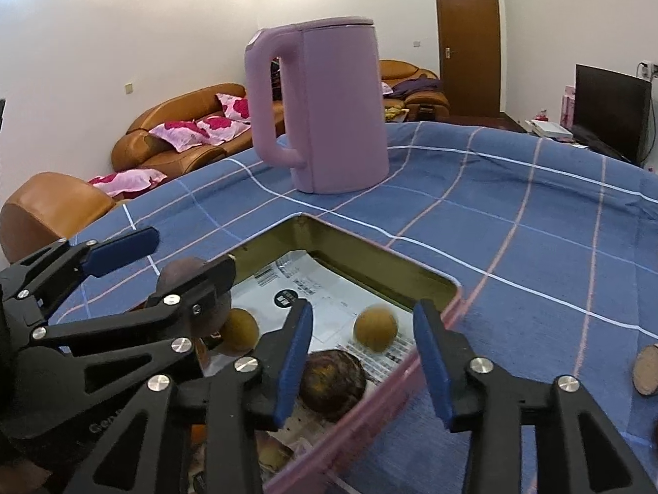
breadth of the round brown fruit at 375,330 (mm): 26
